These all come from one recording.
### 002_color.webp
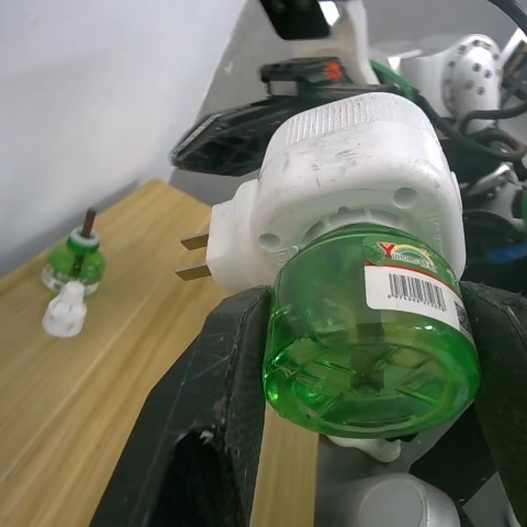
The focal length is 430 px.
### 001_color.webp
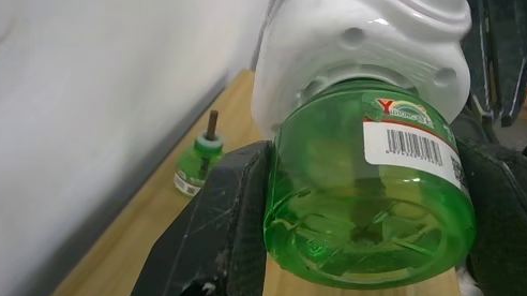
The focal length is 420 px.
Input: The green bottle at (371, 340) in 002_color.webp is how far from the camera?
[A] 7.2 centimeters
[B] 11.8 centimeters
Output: [A] 7.2 centimeters
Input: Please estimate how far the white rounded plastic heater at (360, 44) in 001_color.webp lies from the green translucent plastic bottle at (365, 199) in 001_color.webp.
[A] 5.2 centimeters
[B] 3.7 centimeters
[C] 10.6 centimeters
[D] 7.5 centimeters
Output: [B] 3.7 centimeters
